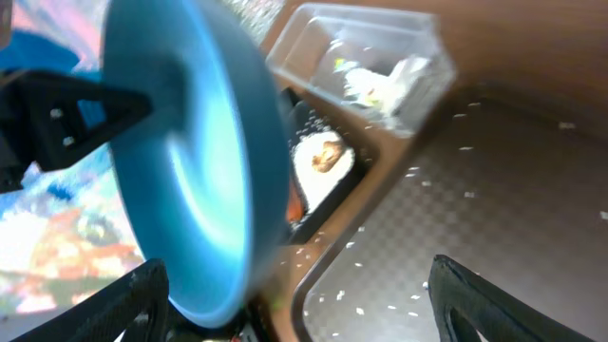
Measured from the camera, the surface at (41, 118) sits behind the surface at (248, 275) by 0.08m.
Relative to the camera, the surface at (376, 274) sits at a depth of 0.38m.
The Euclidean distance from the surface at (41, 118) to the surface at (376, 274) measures 0.36m.
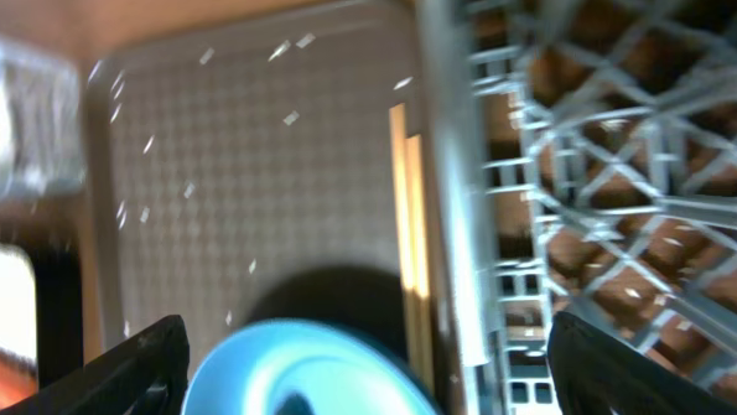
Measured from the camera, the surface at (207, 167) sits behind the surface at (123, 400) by 0.26m.
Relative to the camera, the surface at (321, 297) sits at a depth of 0.30m.
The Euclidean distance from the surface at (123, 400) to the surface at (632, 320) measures 0.27m.
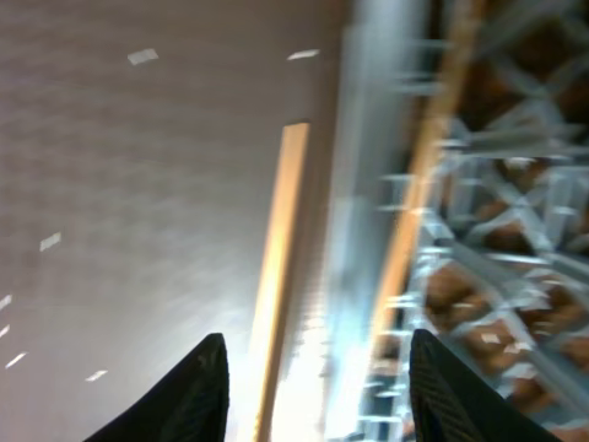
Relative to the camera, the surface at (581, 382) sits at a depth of 0.21m.
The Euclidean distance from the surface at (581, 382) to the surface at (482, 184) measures 0.12m.
